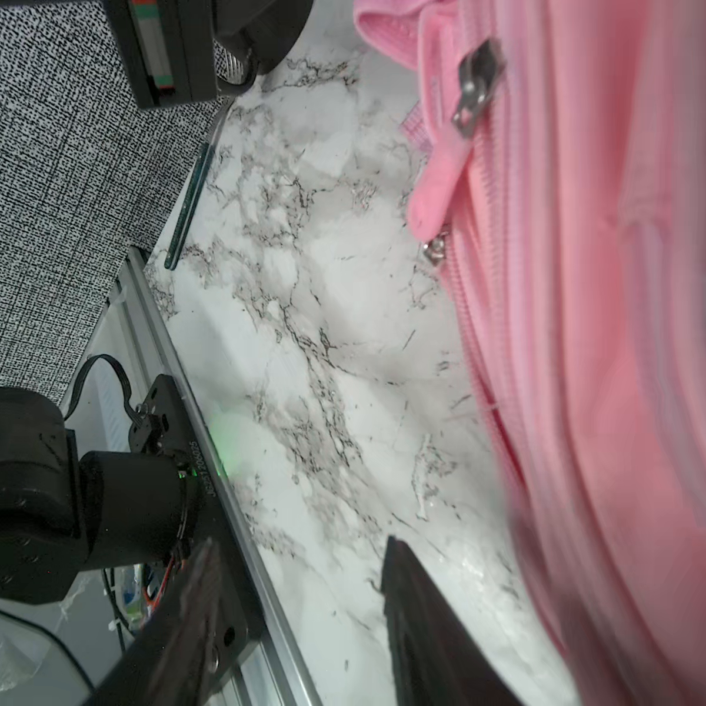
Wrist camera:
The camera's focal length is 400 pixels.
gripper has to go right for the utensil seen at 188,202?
No.
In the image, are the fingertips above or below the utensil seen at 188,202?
Below.
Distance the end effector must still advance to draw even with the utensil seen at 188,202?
Approximately 341 millimetres.
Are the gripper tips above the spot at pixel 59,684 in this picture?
Yes.
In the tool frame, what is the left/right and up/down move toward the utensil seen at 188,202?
Left by 115 millimetres, then up by 32 millimetres.
